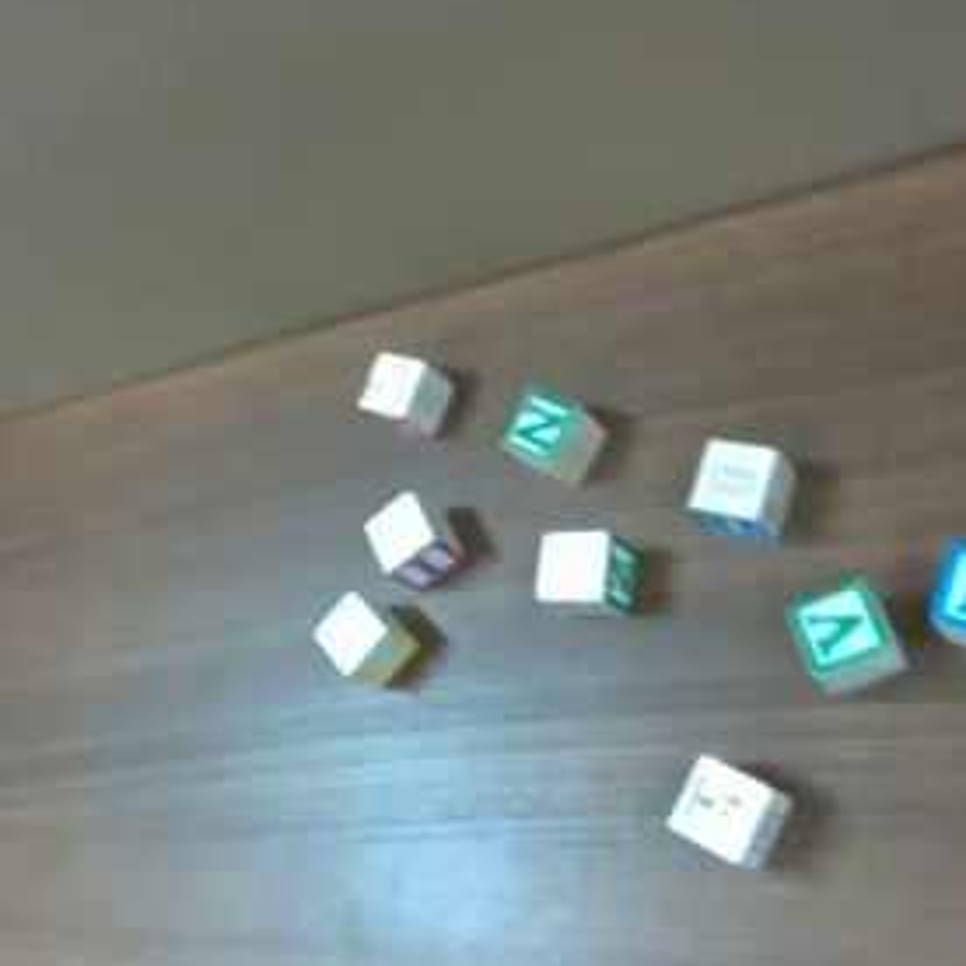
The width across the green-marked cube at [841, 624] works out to 1.3 inches.
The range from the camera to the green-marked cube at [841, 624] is 16.2 inches.
